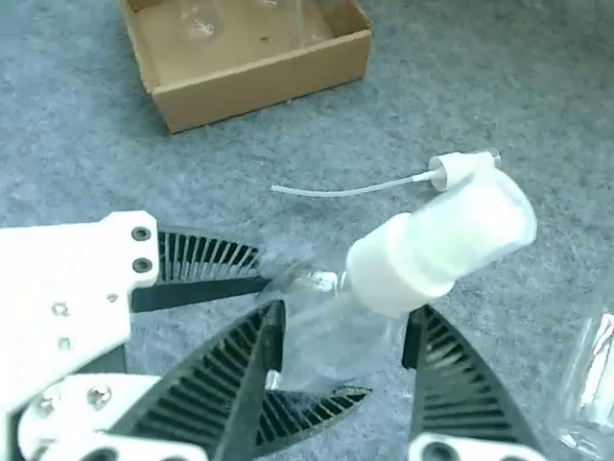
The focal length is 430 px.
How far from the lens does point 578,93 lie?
1.040ft

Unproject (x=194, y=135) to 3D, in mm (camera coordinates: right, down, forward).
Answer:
(-87, -67, 304)

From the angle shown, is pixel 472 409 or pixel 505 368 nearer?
pixel 472 409

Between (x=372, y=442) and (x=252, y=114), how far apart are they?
0.736 feet

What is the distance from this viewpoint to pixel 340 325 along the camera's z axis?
0.13m

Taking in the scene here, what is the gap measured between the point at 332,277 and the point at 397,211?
155mm

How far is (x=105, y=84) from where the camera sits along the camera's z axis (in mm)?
327

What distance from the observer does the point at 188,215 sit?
27.5cm

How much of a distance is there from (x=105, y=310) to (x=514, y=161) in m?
0.27

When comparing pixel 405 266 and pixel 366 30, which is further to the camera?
pixel 366 30

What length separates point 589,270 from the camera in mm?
256

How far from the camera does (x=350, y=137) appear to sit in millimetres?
302

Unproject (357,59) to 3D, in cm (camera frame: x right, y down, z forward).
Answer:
(2.8, -12.1, 30.5)

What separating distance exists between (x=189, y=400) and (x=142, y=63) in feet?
0.85

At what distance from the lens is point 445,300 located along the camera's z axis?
25.0 centimetres

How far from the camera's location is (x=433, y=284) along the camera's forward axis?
0.10m

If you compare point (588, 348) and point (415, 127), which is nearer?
point (588, 348)

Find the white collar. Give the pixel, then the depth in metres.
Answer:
(391, 269), 0.105 metres
